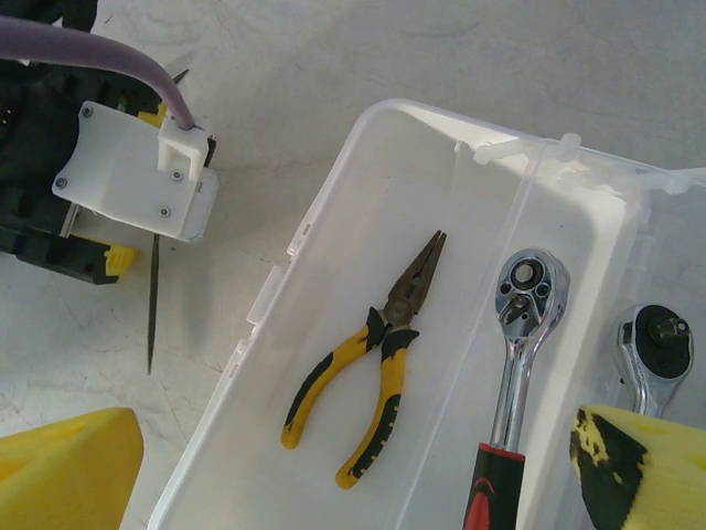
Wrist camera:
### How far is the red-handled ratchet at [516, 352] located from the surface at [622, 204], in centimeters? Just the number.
9.8

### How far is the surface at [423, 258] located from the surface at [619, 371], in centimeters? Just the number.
13.0

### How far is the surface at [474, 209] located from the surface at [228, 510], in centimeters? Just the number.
24.3

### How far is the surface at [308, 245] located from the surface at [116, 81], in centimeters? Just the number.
14.1

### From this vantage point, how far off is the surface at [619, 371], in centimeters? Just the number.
17.6

